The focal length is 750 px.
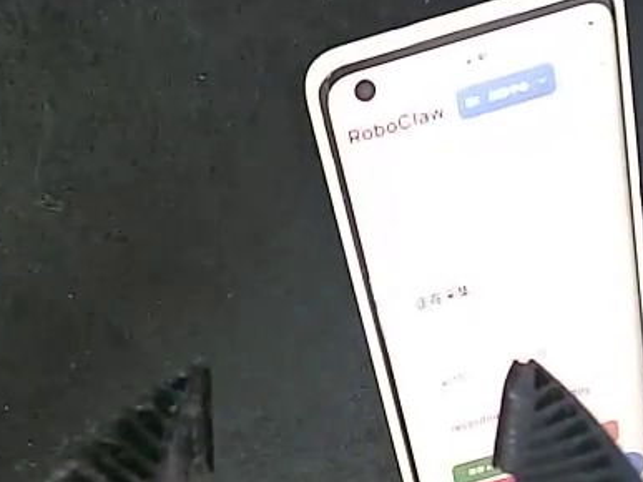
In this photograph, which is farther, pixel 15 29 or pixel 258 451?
pixel 258 451

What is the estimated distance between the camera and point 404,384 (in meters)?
0.202

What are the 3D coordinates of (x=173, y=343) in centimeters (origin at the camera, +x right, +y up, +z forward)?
(-3.9, -2.7, 19.4)

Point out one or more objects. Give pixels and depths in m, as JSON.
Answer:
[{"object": "phone", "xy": [495, 283], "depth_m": 0.195}]

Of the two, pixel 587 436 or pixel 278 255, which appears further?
pixel 278 255

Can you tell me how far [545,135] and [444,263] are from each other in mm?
38

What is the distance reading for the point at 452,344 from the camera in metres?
0.199

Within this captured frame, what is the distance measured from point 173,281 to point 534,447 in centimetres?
10.7

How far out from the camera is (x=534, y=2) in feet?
0.572

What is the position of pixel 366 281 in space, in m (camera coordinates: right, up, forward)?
(0.012, -0.010, 0.193)

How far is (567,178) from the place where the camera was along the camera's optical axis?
0.615ft

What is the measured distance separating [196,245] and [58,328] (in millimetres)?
42

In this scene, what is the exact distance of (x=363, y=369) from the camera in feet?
0.663

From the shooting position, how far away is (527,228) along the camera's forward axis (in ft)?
0.625

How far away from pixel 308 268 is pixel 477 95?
0.189 feet

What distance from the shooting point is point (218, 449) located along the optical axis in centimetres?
20.5

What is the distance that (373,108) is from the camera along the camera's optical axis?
6.99 inches
